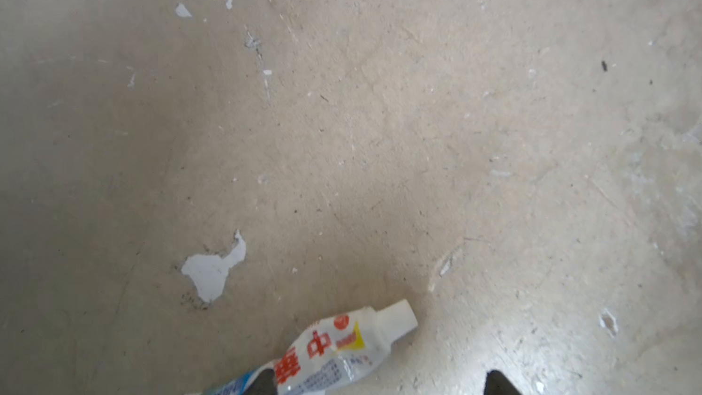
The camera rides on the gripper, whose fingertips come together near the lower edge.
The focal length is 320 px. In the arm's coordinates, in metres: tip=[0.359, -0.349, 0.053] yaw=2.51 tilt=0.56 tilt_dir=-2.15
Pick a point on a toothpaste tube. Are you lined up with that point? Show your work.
Toothpaste tube: pixel (327, 362)
Where the gripper would land: (383, 359)
Offset right in the picture ≈ -0.022 m
Offset up in the picture ≈ -0.002 m
Picture right, in the arm's axes = (cos(yaw), sin(yaw)) = (cos(2.51), sin(2.51)) = (-0.807, 0.590)
Picture up, in the arm's axes = (-sin(yaw), cos(yaw)) = (-0.590, -0.807)
Move = offset right · picture right + offset up · picture up = -0.022 · (-0.807, 0.590) + (-0.002) · (-0.590, -0.807) = (0.019, -0.011) m
New position = tip + move = (0.359, -0.349) + (0.019, -0.011) = (0.378, -0.360) m
Length of the move = √(0.019² + (-0.011)²) = 0.022 m
Lined up (within 0.02 m)? 0.022 ≥ 0.02, so no
